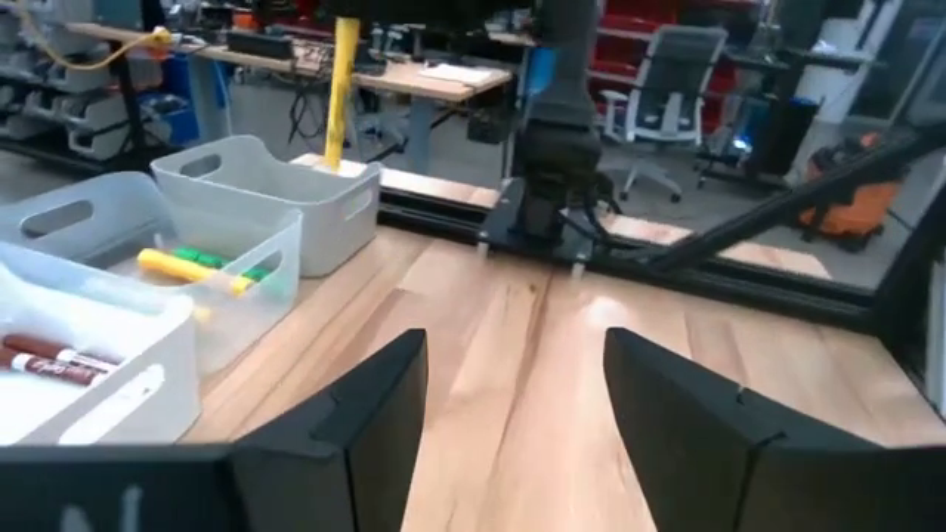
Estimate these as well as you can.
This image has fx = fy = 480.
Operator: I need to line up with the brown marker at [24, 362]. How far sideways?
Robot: Left: 12.3 inches.
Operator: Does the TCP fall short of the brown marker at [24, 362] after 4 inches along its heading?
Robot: Yep.
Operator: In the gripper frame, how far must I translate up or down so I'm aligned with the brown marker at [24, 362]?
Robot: Down: 4.3 inches.
